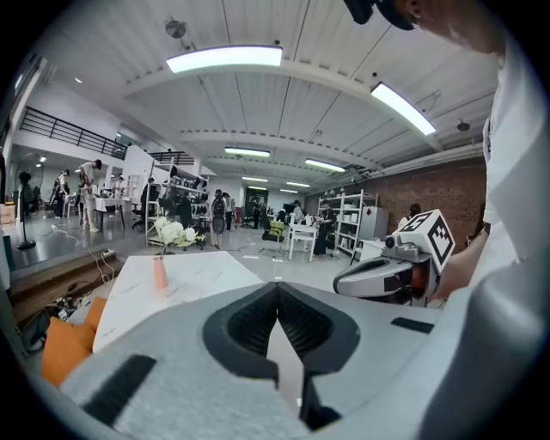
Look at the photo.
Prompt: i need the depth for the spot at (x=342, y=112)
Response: about 64.7 in

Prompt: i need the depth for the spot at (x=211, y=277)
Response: about 23.9 in

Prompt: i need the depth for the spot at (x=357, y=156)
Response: about 119.1 in

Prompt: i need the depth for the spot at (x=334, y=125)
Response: about 81.4 in

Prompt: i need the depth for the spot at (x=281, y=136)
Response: about 109.7 in

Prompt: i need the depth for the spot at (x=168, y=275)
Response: about 20.4 in

